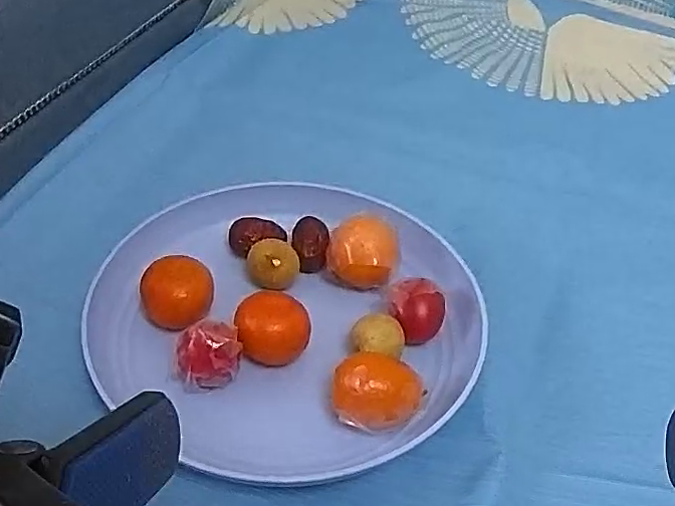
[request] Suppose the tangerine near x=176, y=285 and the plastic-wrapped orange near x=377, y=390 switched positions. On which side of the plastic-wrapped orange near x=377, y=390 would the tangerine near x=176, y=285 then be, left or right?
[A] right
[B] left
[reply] A
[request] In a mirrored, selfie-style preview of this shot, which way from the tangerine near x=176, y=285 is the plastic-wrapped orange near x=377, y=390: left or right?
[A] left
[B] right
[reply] A
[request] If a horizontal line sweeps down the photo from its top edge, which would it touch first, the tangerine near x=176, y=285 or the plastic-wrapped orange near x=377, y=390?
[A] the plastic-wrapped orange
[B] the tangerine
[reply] B
